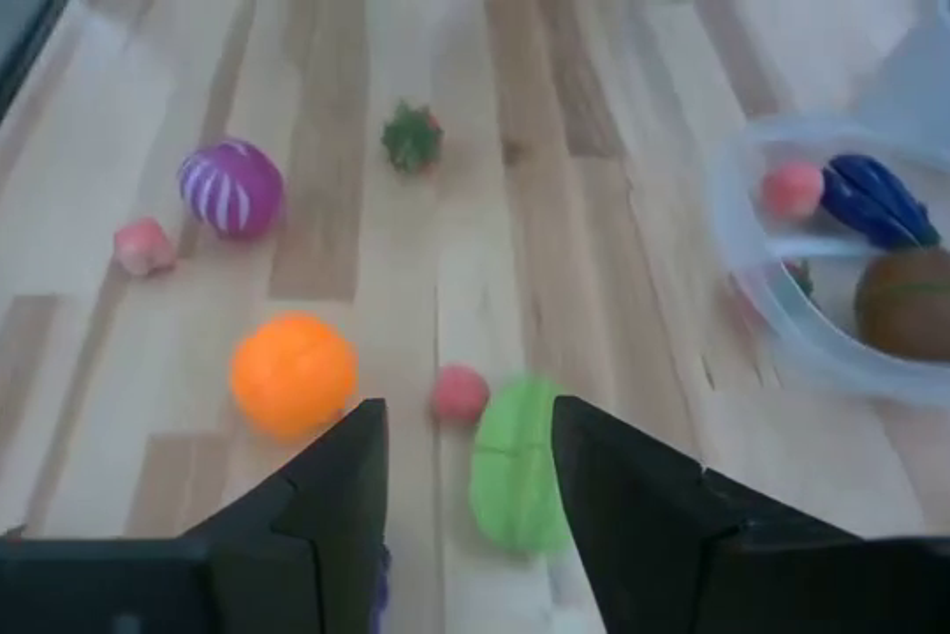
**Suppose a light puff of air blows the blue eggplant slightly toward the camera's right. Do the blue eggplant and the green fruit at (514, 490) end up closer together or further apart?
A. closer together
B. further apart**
B.

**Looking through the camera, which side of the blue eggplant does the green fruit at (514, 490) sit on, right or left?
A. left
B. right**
A.

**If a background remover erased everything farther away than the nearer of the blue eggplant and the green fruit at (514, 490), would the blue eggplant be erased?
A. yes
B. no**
A.

